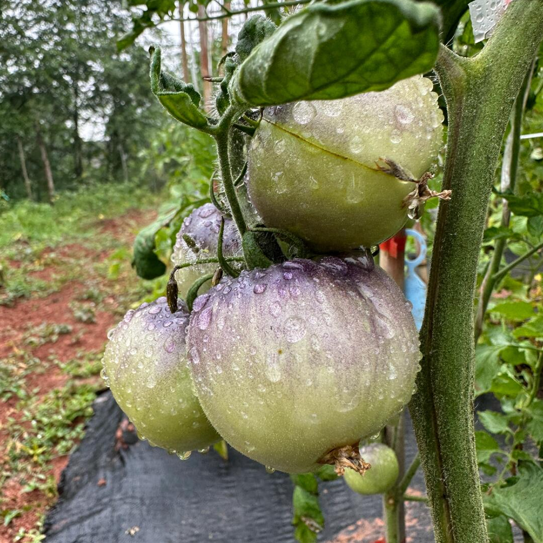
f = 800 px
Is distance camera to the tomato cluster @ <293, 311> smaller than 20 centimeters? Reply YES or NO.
NO.

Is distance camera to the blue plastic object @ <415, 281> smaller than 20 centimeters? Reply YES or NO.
NO.

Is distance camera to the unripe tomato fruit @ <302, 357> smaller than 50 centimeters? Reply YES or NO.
YES.

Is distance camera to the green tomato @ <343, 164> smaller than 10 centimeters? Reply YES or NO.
NO.

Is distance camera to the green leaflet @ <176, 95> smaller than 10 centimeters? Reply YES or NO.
NO.

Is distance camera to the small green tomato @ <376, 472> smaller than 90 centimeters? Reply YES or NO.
YES.

